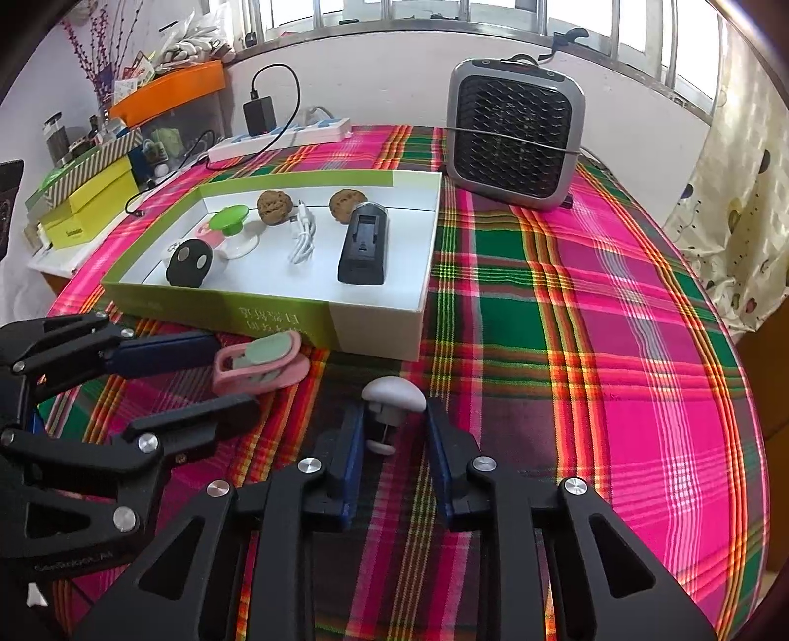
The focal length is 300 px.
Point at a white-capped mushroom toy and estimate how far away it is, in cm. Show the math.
Position in the image: (393, 397)
Endpoints: (361, 395), (402, 424)
Size in the image = sqrt((402 - 361)^2 + (424 - 395)^2) = 50 px
Physical size: about 1.9 cm
Distance from the camera = focal length * physical size / size in the image = 300 * 1.9 / 50 = 11.4 cm
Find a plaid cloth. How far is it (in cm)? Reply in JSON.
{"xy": [573, 343], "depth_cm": 14.7}
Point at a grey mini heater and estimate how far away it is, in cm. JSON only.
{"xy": [516, 114], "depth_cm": 17.8}
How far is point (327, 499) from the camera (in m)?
0.070
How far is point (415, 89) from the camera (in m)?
0.422
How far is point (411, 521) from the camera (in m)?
0.099
